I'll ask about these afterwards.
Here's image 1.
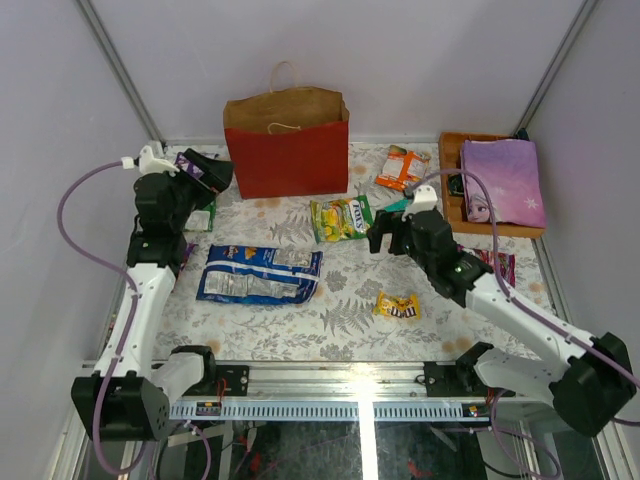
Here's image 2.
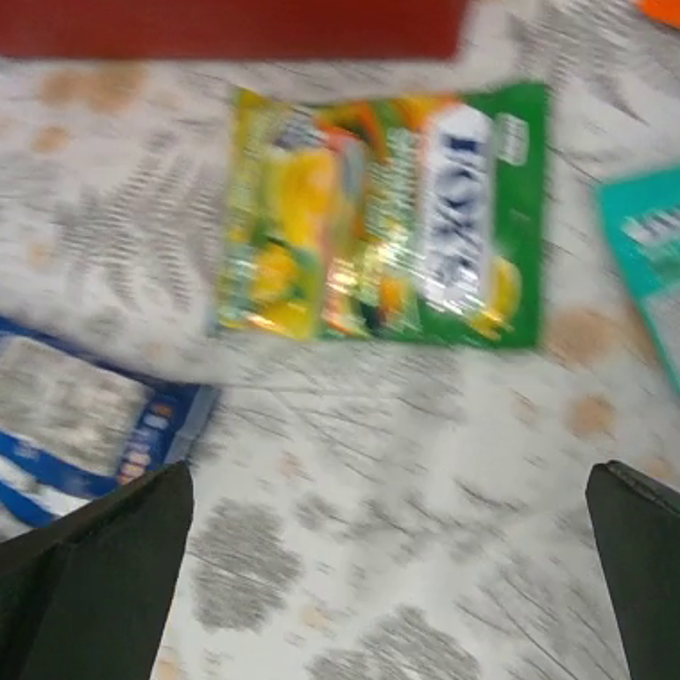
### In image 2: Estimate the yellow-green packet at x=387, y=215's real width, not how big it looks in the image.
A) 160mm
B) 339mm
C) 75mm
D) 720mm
A

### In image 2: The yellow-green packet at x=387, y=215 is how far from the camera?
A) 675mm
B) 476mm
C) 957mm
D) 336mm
D

